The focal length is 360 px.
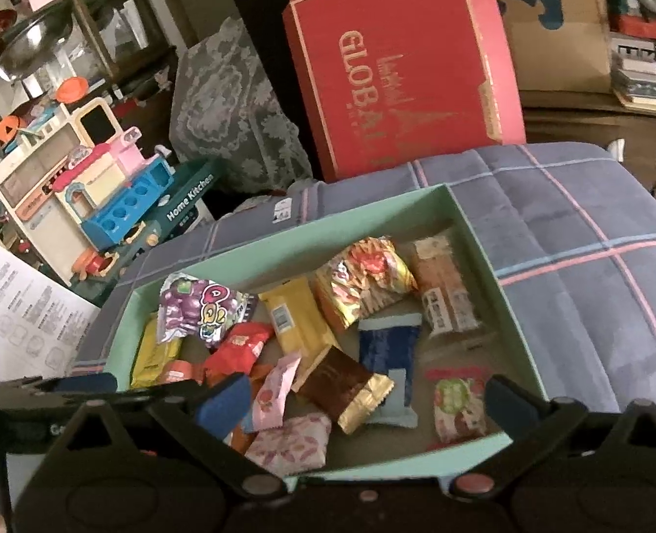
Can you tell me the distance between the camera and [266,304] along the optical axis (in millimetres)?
355

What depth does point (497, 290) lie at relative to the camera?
22.4cm

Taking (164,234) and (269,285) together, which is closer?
(269,285)

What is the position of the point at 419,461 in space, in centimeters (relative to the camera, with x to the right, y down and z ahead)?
(4.7, 10.3, 16.8)

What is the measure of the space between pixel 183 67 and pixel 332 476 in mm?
1301

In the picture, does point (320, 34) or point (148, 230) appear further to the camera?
point (148, 230)

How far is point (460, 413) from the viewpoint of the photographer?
21.2 centimetres

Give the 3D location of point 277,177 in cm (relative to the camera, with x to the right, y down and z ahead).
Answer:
(-14.6, -25.4, 101.2)

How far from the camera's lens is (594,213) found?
11.80 inches

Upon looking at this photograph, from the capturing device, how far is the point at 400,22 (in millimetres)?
448

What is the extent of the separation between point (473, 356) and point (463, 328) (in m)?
0.03

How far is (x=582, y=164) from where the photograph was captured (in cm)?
36.9

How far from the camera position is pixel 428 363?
25.1cm

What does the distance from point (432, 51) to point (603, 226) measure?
351 millimetres

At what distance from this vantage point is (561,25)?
1.319ft

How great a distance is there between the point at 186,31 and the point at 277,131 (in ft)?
2.38

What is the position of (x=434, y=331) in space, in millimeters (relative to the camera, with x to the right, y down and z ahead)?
(75, 46, 246)

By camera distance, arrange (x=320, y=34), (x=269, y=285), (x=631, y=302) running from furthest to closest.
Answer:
(x=320, y=34)
(x=269, y=285)
(x=631, y=302)

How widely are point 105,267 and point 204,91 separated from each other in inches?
23.67

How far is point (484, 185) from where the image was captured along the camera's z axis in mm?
392

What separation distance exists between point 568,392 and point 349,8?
1.878 feet

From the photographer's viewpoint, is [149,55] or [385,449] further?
[149,55]

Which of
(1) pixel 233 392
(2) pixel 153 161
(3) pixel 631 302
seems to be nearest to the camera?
(1) pixel 233 392
